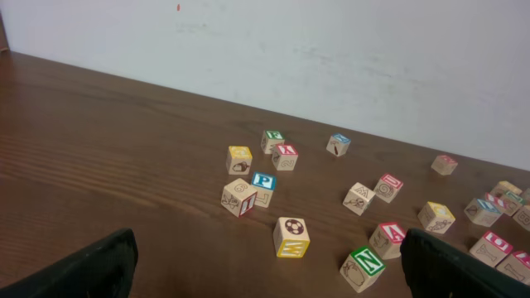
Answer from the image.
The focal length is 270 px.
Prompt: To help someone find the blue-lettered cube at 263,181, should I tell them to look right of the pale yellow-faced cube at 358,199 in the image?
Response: no

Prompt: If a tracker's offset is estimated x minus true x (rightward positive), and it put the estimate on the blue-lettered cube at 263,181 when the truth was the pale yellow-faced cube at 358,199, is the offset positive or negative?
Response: negative

